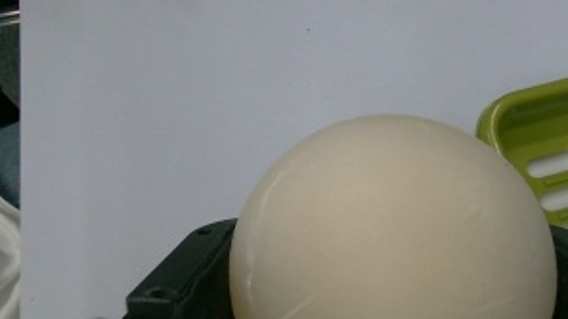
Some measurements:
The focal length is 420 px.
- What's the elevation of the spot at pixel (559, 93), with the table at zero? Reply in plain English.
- Measured up from the table, the spot at pixel (559, 93) is at 0.034 m.
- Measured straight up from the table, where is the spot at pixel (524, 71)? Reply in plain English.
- Relative to the table, the height of the spot at pixel (524, 71) is 0.000 m.
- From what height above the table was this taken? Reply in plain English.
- The lens's height over the table is 0.200 m.
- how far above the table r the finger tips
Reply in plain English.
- The tool tip's height over the table is 0.089 m.
